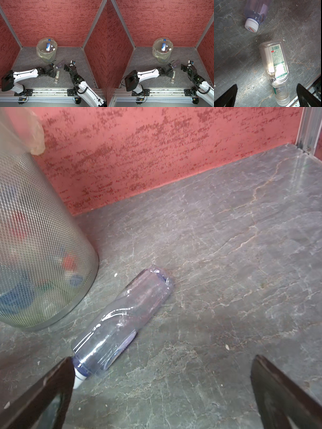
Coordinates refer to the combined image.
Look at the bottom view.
How far the fingers are from the purple-tinted bottle seen at (126, 319)? Answer in a sentence. Answer: From the end effector fingertips to the purple-tinted bottle seen at (126, 319) it is 155mm.
